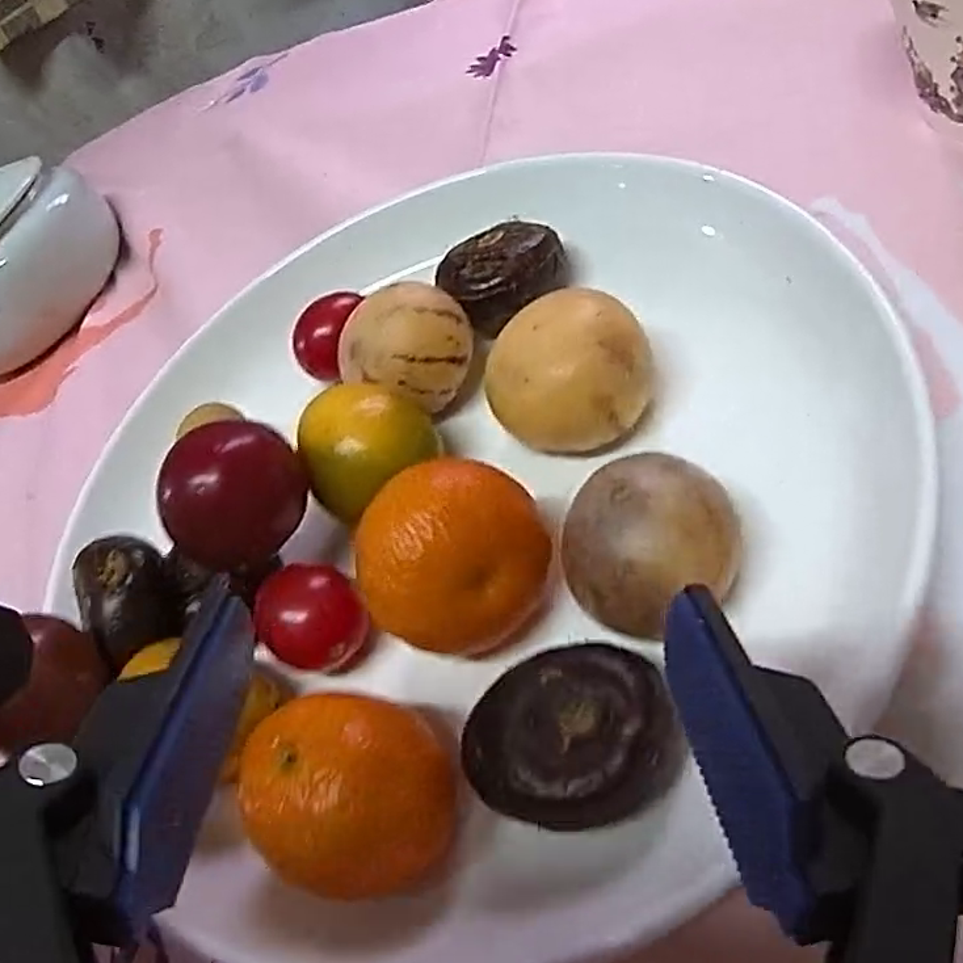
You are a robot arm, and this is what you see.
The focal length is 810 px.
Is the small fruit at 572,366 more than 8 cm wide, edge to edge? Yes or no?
No
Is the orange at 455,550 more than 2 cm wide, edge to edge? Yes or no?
Yes
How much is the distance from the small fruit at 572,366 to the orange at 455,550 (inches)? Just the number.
2.3
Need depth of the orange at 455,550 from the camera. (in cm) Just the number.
17.0
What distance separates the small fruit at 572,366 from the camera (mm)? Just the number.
200
